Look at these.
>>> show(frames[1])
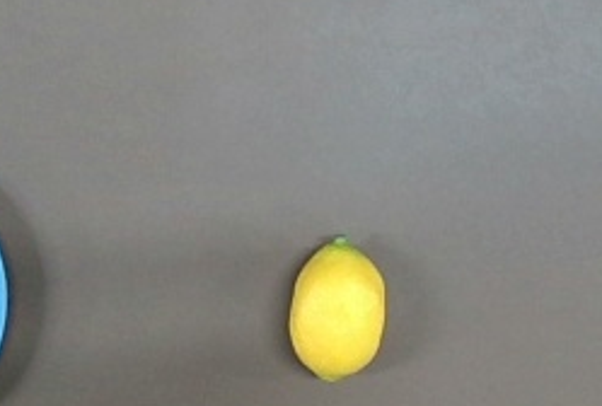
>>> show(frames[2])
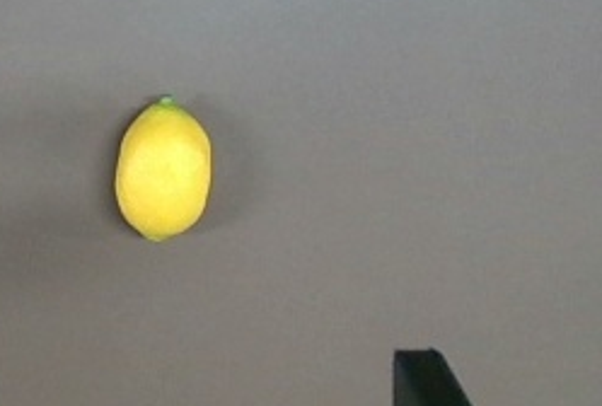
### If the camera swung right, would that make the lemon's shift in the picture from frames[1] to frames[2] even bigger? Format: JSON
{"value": "yes"}

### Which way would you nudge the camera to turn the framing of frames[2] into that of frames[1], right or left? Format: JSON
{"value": "left"}

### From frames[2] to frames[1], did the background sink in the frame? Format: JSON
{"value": "yes"}

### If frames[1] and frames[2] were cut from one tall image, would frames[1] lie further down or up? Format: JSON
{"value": "up"}

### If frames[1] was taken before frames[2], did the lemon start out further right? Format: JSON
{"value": "yes"}

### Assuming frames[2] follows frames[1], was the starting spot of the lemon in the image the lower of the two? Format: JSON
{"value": "yes"}

